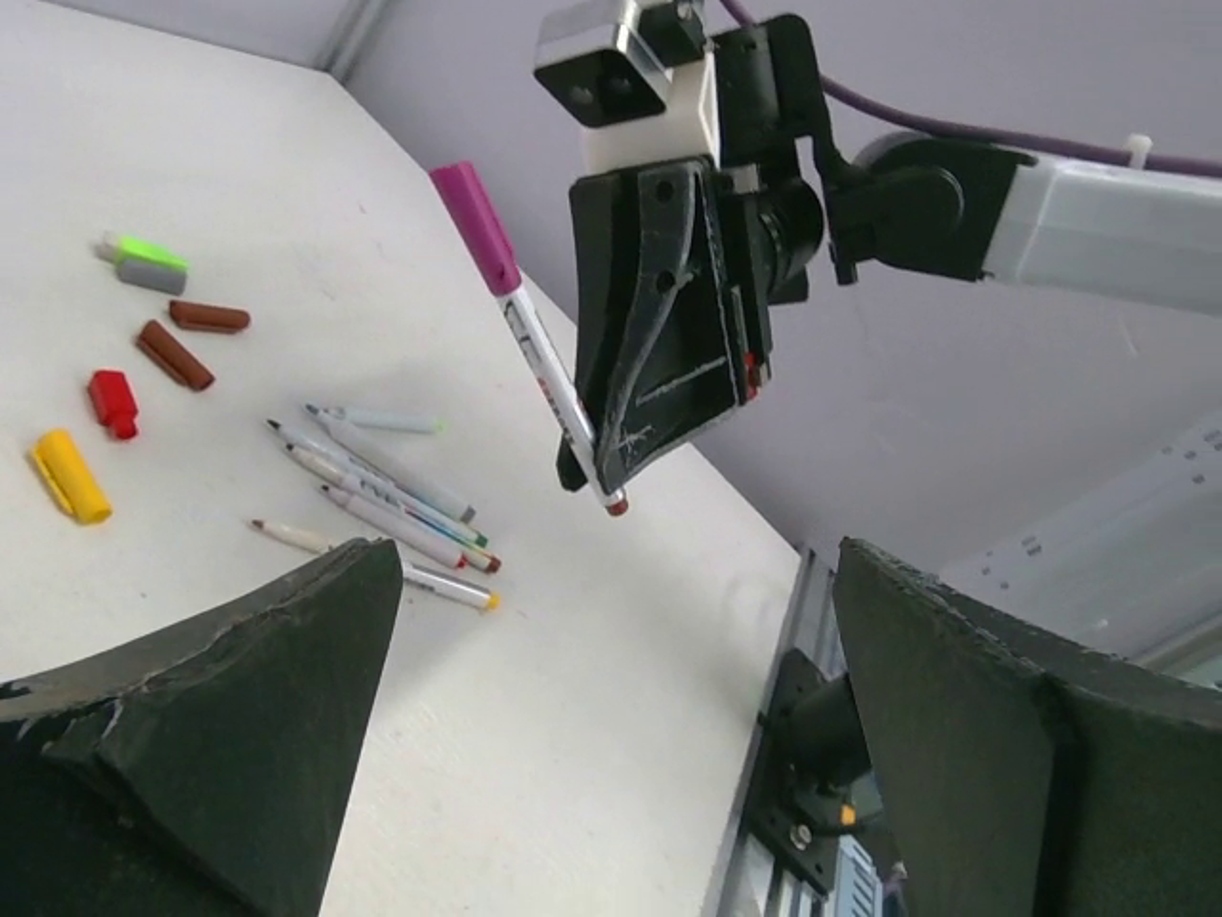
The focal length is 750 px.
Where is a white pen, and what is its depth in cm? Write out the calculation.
Position in the image: (340, 430)
Opposite edges: (308, 410), (470, 518)
Size in the image = sqrt((470 - 308)^2 + (518 - 410)^2) = 195 px
Physical size: about 10.9 cm
Distance = focal length * physical size / size in the image = 750 * 10.9 / 195 = 41.9 cm
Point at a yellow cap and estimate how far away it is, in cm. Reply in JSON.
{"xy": [62, 467], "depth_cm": 29.3}
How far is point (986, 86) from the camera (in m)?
0.603
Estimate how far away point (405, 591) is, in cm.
38.2
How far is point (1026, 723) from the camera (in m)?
0.078
